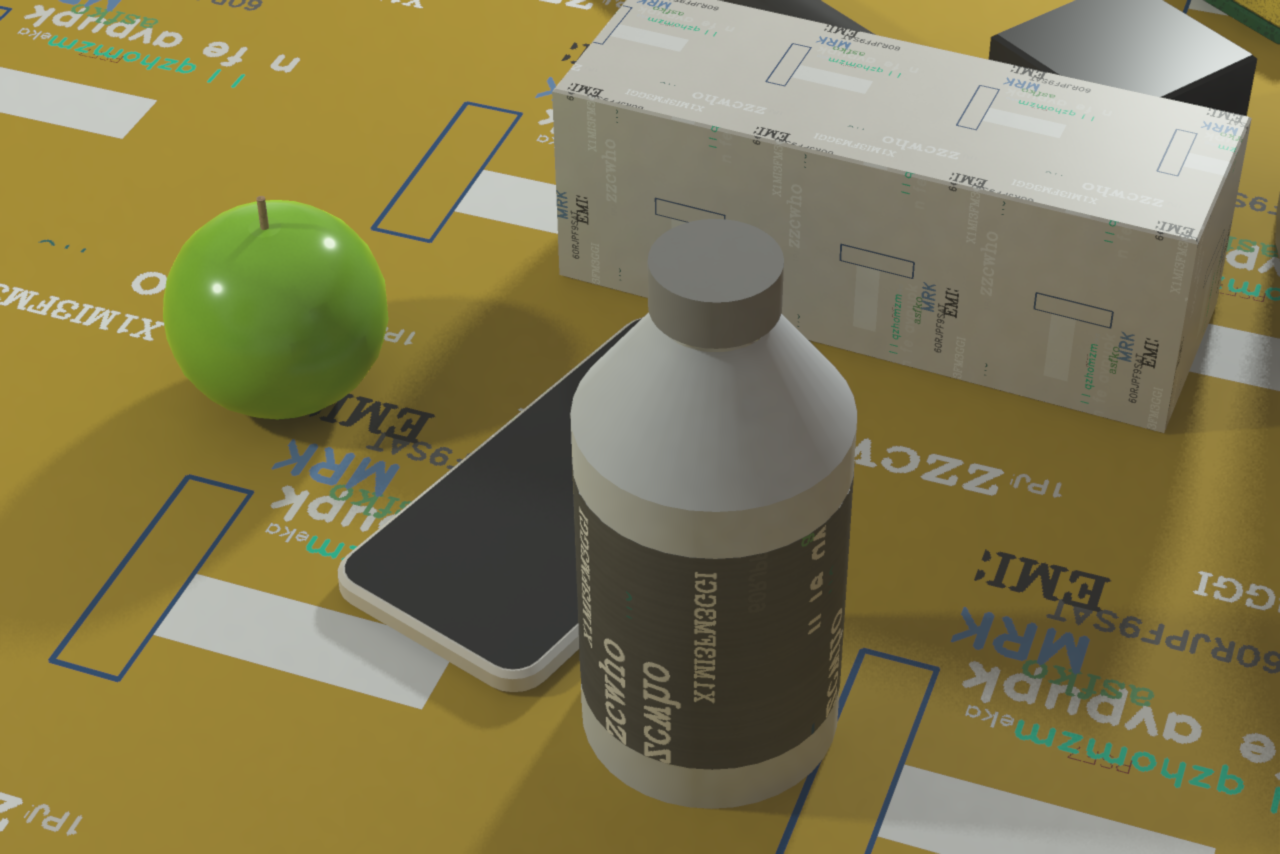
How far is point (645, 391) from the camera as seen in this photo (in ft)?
1.78

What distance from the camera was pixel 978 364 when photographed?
724 mm

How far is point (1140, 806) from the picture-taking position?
23.95 inches

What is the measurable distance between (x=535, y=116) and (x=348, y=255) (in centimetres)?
16.0

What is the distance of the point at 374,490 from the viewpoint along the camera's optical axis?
0.70m

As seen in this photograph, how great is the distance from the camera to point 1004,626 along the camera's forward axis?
2.149 feet

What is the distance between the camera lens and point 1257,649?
0.65m

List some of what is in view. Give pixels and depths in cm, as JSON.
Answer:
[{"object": "bottle", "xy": [712, 530], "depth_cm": 54.5}]

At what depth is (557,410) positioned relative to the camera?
71.0 centimetres

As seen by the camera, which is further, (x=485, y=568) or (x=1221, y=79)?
(x=1221, y=79)

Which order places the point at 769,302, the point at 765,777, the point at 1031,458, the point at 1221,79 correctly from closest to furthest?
the point at 769,302 → the point at 765,777 → the point at 1031,458 → the point at 1221,79

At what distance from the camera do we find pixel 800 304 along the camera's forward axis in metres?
0.74

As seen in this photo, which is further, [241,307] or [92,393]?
[92,393]

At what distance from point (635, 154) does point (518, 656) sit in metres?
0.17

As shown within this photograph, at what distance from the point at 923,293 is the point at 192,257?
0.21 meters

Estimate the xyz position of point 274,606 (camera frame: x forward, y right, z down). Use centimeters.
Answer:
(66.3, -9.9, 4.9)

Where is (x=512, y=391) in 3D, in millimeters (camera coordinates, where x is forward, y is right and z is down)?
(729, -38, -11)

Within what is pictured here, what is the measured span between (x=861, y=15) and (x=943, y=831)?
37.5cm
